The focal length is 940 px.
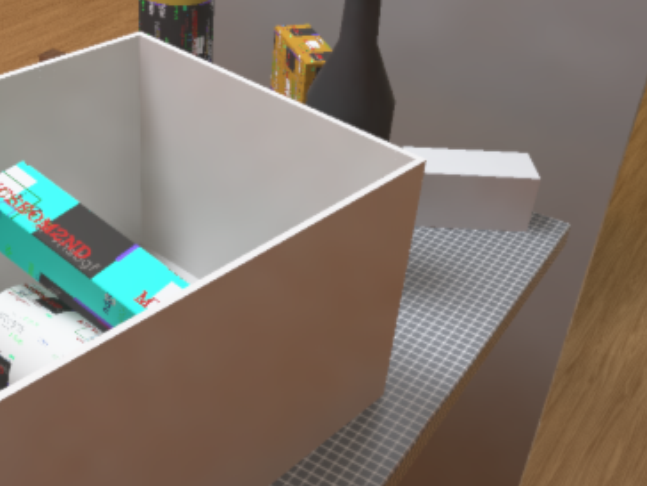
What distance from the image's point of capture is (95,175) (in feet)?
2.72

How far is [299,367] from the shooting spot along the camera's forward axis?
2.112 feet

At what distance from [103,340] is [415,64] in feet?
2.65

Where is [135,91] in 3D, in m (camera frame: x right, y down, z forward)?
(-0.167, -0.134, 0.825)

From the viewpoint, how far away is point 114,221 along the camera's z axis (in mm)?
875

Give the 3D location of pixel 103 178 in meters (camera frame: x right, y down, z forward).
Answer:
(-0.199, -0.058, 0.840)

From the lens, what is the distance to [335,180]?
71.6cm

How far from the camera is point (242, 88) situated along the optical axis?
0.74m

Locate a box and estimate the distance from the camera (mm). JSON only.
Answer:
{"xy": [70, 248], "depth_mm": 601}

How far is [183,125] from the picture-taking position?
807 mm

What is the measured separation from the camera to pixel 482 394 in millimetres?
1381

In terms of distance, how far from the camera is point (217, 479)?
62.1cm
